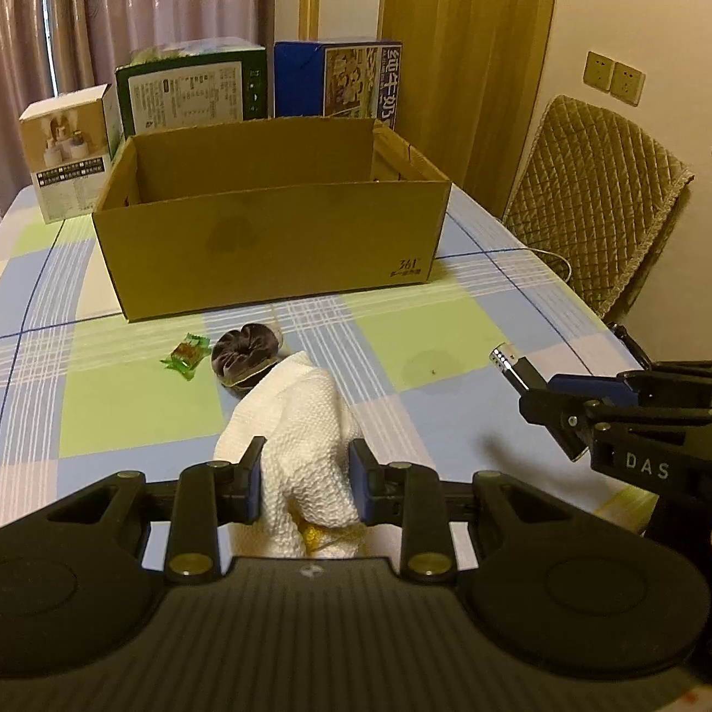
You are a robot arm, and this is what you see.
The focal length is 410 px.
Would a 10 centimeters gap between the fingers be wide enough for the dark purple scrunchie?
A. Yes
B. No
A. Yes
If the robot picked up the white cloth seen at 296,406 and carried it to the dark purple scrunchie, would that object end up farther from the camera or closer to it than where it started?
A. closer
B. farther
B. farther
